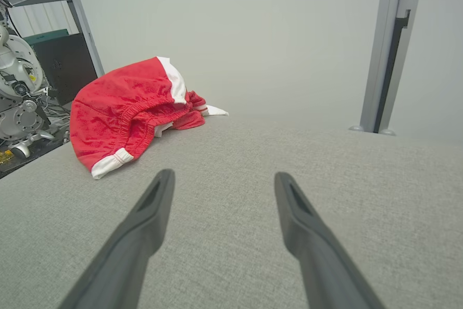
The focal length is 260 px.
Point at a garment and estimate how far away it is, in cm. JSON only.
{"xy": [136, 102], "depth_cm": 40.6}
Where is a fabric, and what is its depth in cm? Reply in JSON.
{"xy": [439, 212], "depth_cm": 21.8}
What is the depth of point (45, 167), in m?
0.401
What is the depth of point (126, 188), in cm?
30.8
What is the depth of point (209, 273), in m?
0.199
